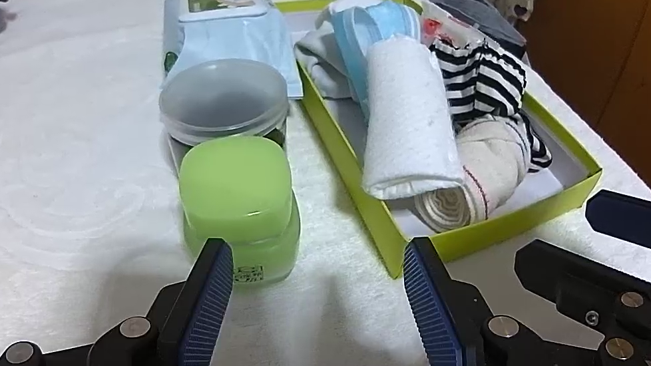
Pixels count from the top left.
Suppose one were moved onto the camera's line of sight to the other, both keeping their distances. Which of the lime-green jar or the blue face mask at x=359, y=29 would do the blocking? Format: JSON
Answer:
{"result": "the lime-green jar"}
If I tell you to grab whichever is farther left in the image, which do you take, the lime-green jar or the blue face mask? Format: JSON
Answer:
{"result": "the lime-green jar"}
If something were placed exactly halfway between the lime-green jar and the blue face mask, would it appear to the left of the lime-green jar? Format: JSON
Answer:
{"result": "no"}
